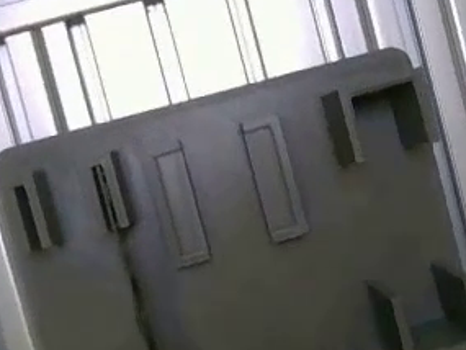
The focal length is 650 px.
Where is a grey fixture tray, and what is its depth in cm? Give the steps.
Position in the image: (264, 219)
Edges: (41, 347), (455, 243)
Apparent span = sqrt((455 - 41)^2 + (347 - 243)^2) = 427 px
Actual span ≈ 20.8 cm
Distance from the camera = focal length * actual span / apparent span = 650 * 20.8 / 427 = 31.7 cm
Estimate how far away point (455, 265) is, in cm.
31.5
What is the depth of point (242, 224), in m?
0.310
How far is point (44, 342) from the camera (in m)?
0.311
